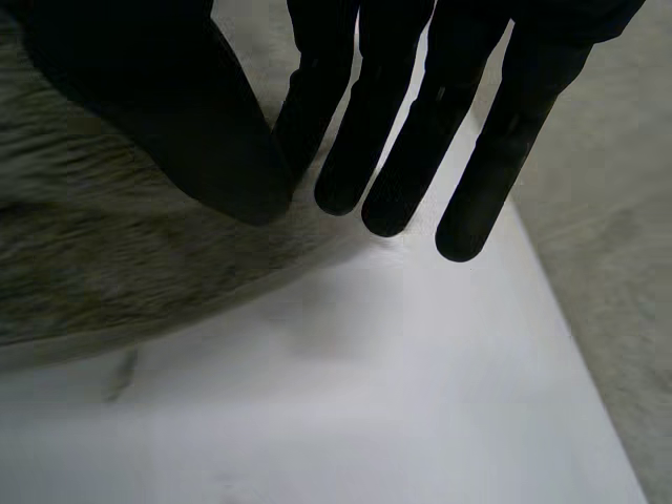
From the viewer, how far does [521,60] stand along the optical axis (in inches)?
4.45

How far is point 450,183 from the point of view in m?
0.422

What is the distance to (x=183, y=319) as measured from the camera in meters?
0.141

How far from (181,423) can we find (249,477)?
0.029 m

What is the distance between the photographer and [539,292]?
1.635ft

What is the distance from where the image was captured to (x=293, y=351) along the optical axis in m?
0.170

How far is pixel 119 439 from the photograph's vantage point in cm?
11.1

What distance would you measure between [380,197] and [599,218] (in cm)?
51.5

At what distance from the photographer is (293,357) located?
0.552 ft

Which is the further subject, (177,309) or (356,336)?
(356,336)

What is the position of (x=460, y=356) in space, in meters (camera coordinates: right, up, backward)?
(0.083, -0.070, -0.269)

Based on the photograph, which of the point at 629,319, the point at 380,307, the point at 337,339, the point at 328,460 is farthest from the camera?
the point at 629,319

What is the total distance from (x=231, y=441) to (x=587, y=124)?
2.051 ft

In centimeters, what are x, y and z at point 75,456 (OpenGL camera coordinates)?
(-6.5, -5.2, -10.3)

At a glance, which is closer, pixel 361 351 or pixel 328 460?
pixel 328 460

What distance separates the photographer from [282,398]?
0.155 metres

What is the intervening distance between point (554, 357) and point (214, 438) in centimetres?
40.4
